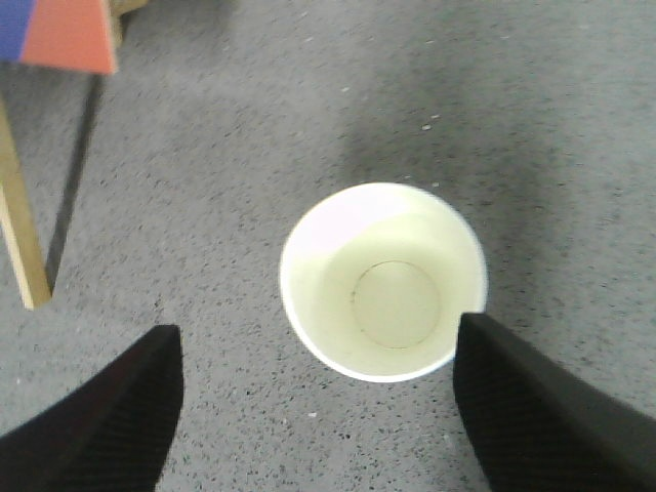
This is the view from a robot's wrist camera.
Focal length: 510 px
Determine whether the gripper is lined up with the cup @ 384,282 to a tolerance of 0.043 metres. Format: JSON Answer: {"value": false}
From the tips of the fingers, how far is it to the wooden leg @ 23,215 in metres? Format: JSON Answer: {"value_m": 0.306}
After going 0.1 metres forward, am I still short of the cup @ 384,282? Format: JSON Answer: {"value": true}
